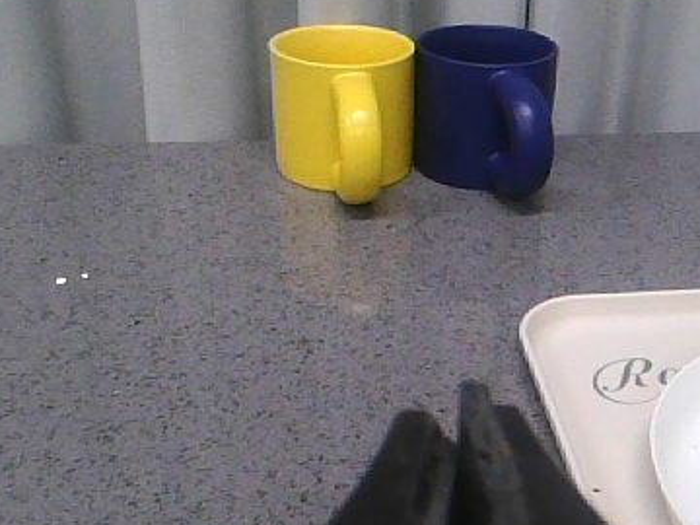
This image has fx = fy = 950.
**closest to cam between the spot at pixel column 267, row 109 and the spot at pixel column 671, row 413?**
The spot at pixel column 671, row 413

**Pick the nearer of the spot at pixel column 467, row 162 and the spot at pixel column 372, row 522.**
The spot at pixel column 372, row 522

**how far the spot at pixel column 372, row 522 from the spot at pixel column 557, row 261
No need to be exact.**
430 mm

**What's the distance from my viewpoint to the spot at pixel column 603, row 312? No need to be exact.**
450 mm

**Give the depth of the spot at pixel column 557, row 261 relative to the camera. No need to be exact.**
505 mm

**Find the distance between the spot at pixel column 420, row 72 and the camera. No need to be exact.**
580 mm

